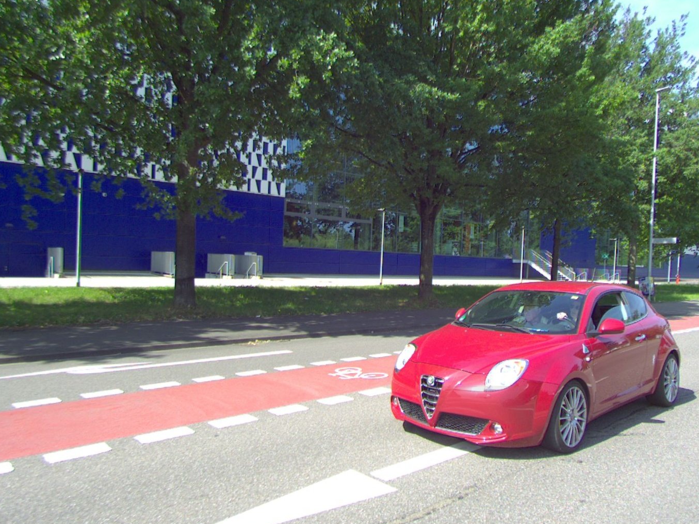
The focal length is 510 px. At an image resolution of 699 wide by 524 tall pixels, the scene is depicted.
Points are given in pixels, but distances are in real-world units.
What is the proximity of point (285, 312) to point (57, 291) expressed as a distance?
777cm

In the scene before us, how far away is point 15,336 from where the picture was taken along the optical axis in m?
9.84

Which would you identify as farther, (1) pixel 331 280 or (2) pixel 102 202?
(1) pixel 331 280

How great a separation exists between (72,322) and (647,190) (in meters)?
31.2

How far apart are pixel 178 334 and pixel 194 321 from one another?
6.81ft

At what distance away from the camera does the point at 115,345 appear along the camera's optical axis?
9403 millimetres

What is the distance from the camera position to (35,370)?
751 cm

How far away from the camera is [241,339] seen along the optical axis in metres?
10.8

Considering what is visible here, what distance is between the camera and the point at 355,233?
179ft

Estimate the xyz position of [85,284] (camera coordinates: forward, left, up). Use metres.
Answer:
(19.34, 10.08, -0.83)

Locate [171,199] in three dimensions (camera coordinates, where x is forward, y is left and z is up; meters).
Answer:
(13.01, 4.54, 1.53)

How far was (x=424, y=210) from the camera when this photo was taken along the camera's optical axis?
2030cm

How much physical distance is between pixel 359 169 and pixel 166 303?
1370cm

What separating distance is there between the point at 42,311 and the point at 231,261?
14.3 m

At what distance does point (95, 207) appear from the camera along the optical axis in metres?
25.2

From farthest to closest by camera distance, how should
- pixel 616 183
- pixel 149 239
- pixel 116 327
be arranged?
pixel 149 239 > pixel 616 183 > pixel 116 327

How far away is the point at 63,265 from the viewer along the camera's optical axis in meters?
24.4

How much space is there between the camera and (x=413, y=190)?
19093mm

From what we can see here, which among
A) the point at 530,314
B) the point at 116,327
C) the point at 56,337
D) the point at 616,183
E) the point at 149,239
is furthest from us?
the point at 149,239

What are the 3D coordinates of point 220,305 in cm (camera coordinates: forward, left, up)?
(1599, 405, -131)

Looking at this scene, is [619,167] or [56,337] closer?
[56,337]

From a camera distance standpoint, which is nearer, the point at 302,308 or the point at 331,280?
the point at 302,308

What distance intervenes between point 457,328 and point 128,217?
969 inches
